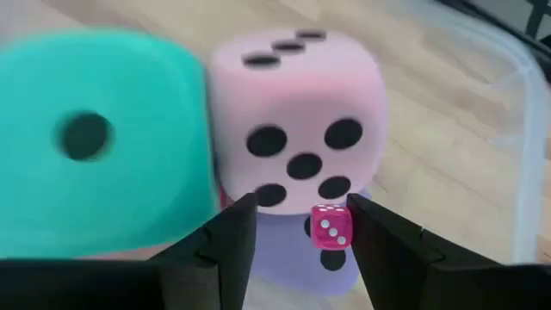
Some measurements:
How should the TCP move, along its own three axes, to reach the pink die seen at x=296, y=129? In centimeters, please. Left by 0.2 centimeters, up by 2.6 centimeters, forward by 1.4 centimeters.
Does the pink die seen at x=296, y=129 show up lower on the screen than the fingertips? No.
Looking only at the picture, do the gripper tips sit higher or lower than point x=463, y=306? Higher.
